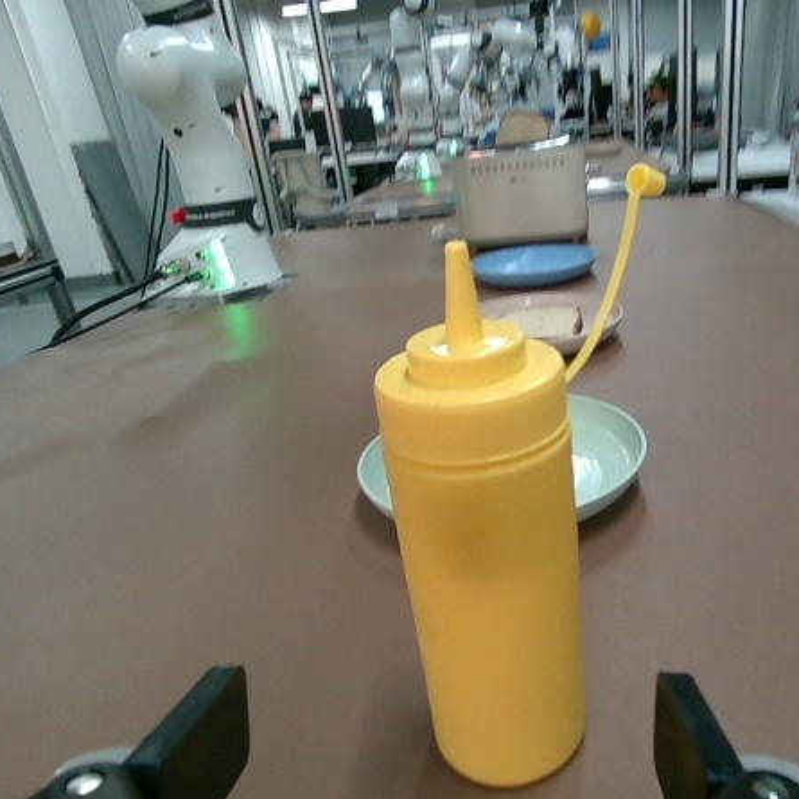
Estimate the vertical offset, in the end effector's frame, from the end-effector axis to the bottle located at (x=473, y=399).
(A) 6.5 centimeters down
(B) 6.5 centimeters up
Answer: B
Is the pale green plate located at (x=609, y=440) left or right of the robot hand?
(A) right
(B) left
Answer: A
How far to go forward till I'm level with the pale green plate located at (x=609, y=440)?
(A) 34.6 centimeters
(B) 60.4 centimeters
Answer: A
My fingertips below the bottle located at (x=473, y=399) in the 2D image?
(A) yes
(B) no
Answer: A
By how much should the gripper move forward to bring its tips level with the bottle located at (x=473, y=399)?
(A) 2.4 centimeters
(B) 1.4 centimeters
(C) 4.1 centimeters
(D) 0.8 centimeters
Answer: C
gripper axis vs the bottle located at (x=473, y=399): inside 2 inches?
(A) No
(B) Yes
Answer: A
